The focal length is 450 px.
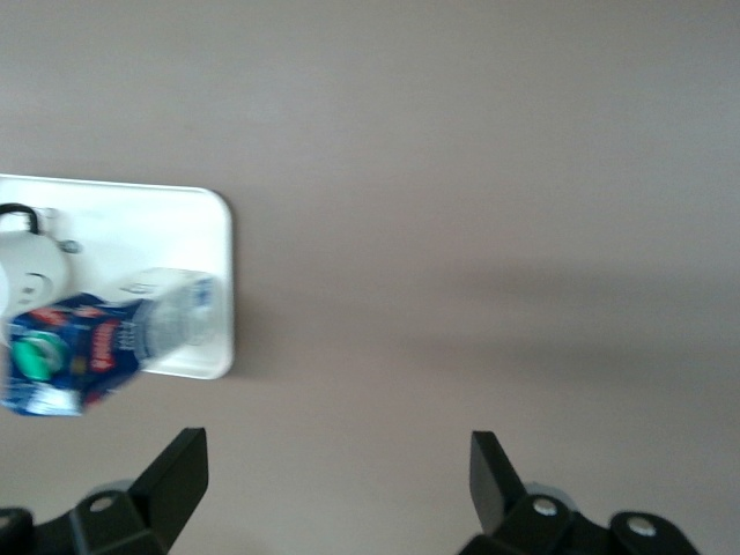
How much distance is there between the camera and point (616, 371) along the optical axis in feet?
1.514

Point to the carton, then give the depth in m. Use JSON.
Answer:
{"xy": [82, 346], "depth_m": 0.332}

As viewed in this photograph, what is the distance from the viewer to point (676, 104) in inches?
15.78

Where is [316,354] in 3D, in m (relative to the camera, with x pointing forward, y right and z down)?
(0.504, -0.064, 0.085)

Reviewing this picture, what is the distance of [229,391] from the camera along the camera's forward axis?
530mm

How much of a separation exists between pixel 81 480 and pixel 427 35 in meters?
0.686

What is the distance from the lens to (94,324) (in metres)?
0.343

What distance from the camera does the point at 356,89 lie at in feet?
1.435

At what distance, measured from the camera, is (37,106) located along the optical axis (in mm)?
488

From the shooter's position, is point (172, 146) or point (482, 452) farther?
point (172, 146)

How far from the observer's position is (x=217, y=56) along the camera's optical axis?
44.9 centimetres

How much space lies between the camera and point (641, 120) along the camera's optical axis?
0.408m

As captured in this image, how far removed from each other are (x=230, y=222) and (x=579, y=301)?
0.372 metres

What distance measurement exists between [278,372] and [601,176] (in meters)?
0.398

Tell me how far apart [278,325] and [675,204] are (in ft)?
1.379

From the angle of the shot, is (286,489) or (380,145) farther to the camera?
(286,489)

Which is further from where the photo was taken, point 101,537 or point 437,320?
point 437,320

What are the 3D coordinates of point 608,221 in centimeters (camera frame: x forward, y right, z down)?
(43.1, 22.8, -5.6)
